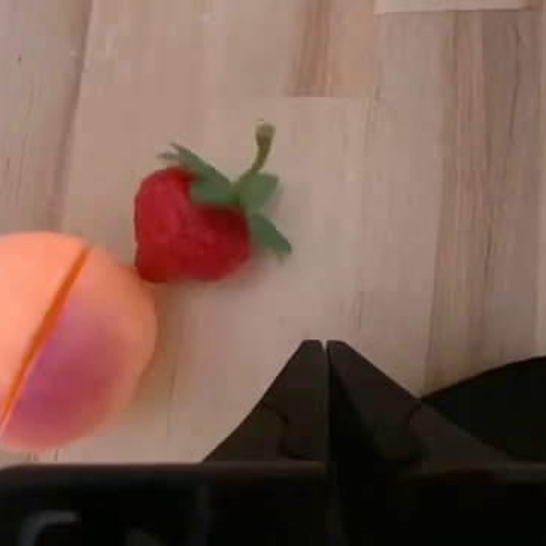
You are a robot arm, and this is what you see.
(1) Seen from the camera, which direction should I sweep my arm to get from the strawberry @ 202,226 over to the peach-coloured ball: right or left?
Solution: Left.
(2) In pixel coordinates, is x of the peach-coloured ball minus x of the strawberry @ 202,226 positive or negative?
Solution: Negative.
